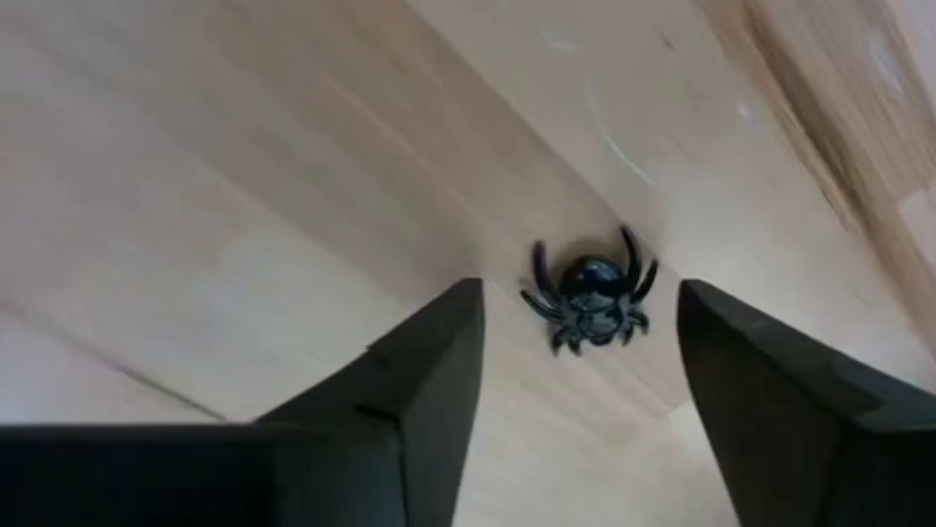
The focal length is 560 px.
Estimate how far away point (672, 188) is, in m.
0.108
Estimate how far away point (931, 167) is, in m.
0.112
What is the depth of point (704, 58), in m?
0.096
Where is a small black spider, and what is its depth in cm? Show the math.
Position in the image: (592, 312)
Endpoints: (529, 303), (653, 281)
Span in the image = sqrt((653 - 529)**2 + (303 - 281)**2) = 126 px
True span ~ 2.7 cm
Distance = focal length * true span / span in the image = 560 * 2.7 / 126 = 12.0 cm
